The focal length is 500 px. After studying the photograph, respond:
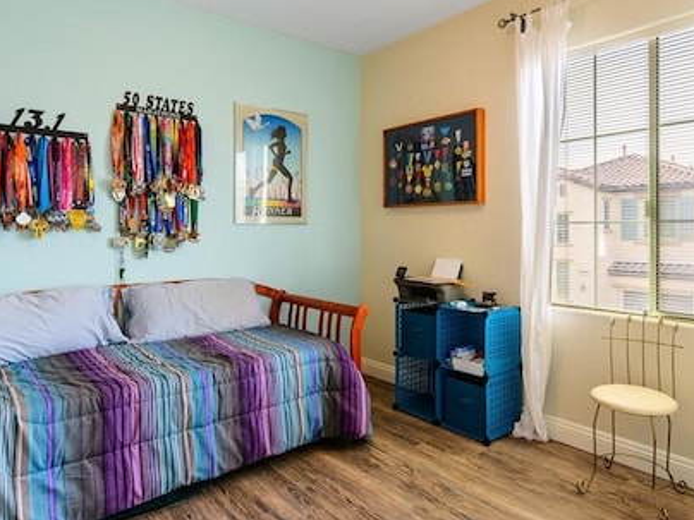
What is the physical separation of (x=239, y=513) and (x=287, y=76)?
9.23 ft

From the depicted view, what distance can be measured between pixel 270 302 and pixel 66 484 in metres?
1.76

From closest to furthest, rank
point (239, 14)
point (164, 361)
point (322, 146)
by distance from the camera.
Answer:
point (164, 361) → point (239, 14) → point (322, 146)

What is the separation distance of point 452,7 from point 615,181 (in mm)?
1516

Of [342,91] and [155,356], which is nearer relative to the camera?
[155,356]

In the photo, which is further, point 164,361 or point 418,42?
point 418,42

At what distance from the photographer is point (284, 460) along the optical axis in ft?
8.54

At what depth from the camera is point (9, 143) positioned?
2.56 metres

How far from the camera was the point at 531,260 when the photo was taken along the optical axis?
2.75 metres

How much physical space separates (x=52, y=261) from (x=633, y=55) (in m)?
3.22

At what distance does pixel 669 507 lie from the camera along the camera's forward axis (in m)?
2.15

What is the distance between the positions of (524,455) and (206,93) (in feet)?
9.36

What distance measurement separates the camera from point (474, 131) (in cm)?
310

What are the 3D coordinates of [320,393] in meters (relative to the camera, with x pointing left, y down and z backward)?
(0.14, 0.68, -2.64)

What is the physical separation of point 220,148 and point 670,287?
2.70 metres

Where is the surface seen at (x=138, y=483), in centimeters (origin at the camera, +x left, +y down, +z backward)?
(83, 88, -207)

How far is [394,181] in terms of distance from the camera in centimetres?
371

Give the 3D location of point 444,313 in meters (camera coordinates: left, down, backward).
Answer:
(-0.57, 0.30, -2.96)

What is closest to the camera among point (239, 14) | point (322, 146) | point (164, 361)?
point (164, 361)

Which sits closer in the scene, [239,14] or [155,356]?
[155,356]

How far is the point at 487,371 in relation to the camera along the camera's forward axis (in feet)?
8.95

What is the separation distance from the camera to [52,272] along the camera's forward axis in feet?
9.03

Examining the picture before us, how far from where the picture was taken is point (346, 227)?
158 inches
